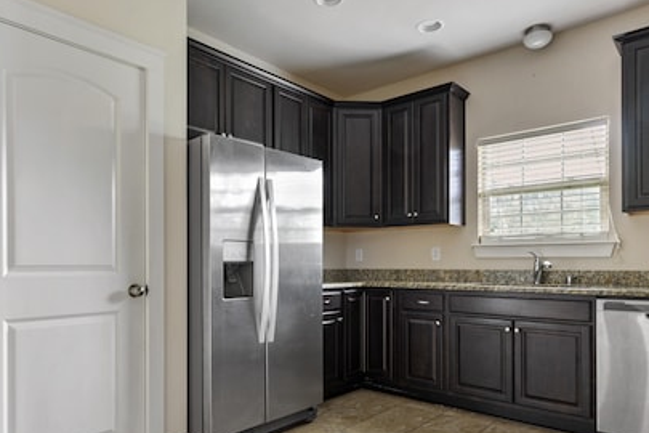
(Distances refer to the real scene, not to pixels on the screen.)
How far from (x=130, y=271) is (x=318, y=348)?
1.44 meters

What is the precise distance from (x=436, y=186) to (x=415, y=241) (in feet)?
2.08

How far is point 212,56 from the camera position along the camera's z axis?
336 cm

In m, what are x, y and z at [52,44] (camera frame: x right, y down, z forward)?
(-1.25, -0.78, 2.17)

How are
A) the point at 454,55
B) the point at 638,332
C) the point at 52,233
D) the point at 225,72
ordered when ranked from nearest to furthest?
the point at 52,233 → the point at 638,332 → the point at 225,72 → the point at 454,55

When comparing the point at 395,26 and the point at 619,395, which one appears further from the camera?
the point at 395,26

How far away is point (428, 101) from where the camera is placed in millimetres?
4190

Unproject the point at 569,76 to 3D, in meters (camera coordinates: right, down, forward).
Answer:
(1.86, -1.05, 3.79)

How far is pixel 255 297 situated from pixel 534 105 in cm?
274

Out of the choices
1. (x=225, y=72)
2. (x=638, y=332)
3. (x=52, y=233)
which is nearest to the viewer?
(x=52, y=233)

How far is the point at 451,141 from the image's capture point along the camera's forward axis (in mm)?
4075

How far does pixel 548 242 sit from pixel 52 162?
11.2 ft

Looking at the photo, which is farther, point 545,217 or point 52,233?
point 545,217

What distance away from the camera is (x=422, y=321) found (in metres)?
3.73

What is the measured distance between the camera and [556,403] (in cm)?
308

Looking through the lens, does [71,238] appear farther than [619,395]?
No

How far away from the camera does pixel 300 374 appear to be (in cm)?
307

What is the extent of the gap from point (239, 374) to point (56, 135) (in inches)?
62.7

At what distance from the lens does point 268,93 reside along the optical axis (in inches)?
150

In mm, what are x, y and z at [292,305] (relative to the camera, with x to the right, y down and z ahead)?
(-216, 596, 3066)

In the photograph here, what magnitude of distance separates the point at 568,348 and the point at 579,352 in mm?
66

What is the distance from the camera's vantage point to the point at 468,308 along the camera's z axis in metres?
3.50

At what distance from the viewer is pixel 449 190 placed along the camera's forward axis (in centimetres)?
403
